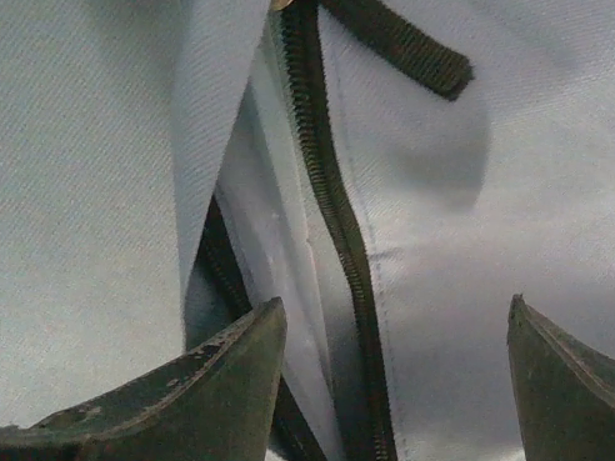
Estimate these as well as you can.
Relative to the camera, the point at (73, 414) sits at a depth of 8 cm.
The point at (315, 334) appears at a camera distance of 17 cm.
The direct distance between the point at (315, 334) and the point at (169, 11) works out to 10 cm.
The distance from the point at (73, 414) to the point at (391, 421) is 12 cm.
